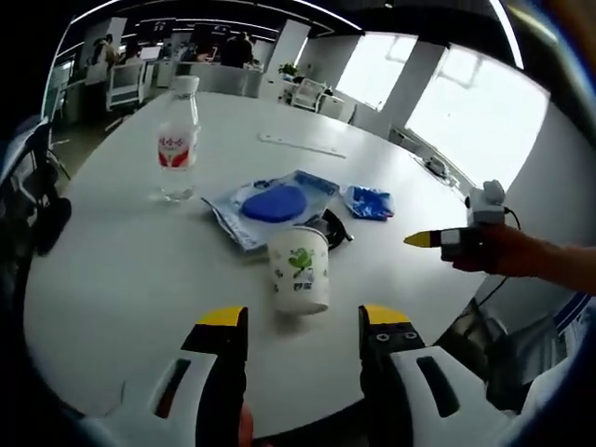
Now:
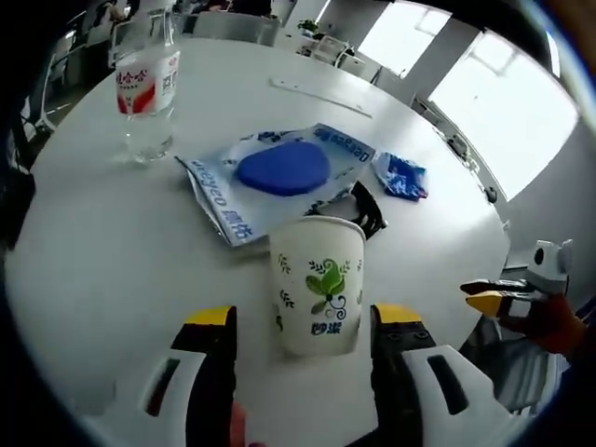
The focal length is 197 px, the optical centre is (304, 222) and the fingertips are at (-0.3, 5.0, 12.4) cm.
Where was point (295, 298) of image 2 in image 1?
[283, 271]
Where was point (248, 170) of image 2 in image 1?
[249, 208]
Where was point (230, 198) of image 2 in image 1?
[239, 225]
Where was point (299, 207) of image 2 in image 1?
[285, 227]
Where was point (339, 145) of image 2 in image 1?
[312, 185]
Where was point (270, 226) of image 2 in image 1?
[267, 237]
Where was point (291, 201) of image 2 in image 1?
[279, 225]
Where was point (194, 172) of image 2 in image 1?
[216, 208]
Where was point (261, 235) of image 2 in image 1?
[262, 243]
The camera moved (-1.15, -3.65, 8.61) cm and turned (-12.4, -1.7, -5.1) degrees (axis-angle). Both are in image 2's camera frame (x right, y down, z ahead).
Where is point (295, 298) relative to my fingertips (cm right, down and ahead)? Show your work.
Same point in image 1: (283, 271)
Lens distortion: small
Without the rotation = (283, 271) rotated by (12.4, 1.7, 5.1) degrees = (287, 226)
Shift in y = 226 - 298 = -72 px
Pixels from centre = 226 - 222 = 4 px
Depth = (focal length * move down - pixels from centre * move ahead) / shift = (197 * (-3.65) - 4 * 8.61) / (-72) = (-719.05 - 34.44) / (-72) = -753.49 / (-72) = 10.5 cm
Right of the camera ~ -0.5 cm
Down from the camera ~ 4.3 cm
From the fingertips = (right, down, depth) - fingertips = (-0.5, 4.3, 10.5) - (-0.3, 5.0, 12.4) = (-0.2, -0.7, -1.9) cm
Between the fingers? yes
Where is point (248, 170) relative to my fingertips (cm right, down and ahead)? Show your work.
Same point in image 1: (249, 208)
Lens distortion: too large to triangulate
Estimated depth ~ 17.1 cm
Right of the camera ~ -5.1 cm
Down from the camera ~ -4.7 cm
From the fingertips = (right, down, depth) - fingertips = (-5.1, -4.7, 17.1) - (-0.3, 5.0, 12.4) = (-4.8, -9.7, 4.7) cm
Between the fingers? no
